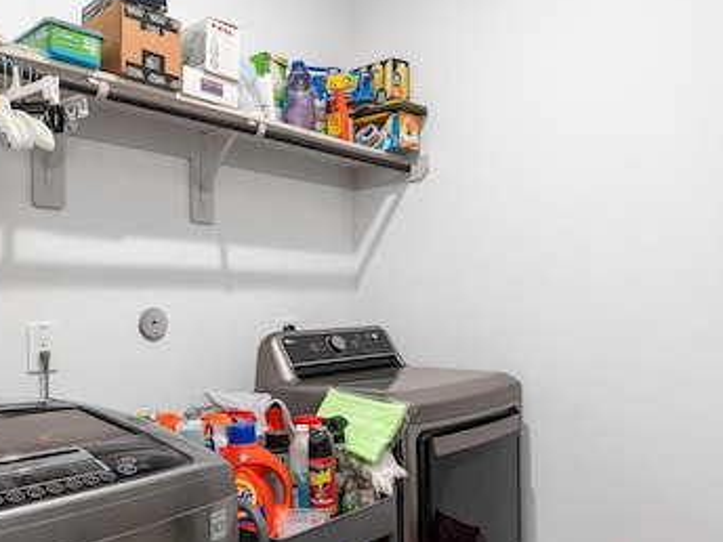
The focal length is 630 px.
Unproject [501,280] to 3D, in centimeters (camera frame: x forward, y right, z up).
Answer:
(213, 47, -4)

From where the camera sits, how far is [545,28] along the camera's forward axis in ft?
6.82

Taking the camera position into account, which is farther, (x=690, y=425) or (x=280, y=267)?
(x=280, y=267)

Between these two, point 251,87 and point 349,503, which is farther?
point 251,87

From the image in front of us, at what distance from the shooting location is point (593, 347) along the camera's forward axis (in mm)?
1933

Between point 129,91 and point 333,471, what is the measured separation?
3.19 ft

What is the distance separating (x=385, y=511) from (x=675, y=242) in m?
1.12

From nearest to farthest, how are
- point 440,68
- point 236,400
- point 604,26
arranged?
point 236,400 < point 604,26 < point 440,68

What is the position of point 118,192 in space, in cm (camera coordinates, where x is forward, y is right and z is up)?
(173, -67, 21)

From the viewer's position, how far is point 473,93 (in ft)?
7.31

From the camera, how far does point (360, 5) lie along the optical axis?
8.50 ft

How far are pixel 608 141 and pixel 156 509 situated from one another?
1.66 m

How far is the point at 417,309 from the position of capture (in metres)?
2.32

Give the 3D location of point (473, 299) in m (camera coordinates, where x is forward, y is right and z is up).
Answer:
(2.18, 0.39, -0.10)

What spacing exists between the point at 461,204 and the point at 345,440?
3.53 ft

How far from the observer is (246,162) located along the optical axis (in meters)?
2.09

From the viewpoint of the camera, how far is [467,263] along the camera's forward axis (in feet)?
7.24

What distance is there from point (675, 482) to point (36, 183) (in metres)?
1.90

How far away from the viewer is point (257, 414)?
1.50m

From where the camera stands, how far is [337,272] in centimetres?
244

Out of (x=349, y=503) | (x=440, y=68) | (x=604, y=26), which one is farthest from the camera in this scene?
(x=440, y=68)

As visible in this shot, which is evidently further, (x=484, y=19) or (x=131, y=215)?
(x=484, y=19)

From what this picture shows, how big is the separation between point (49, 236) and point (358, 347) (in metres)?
0.98
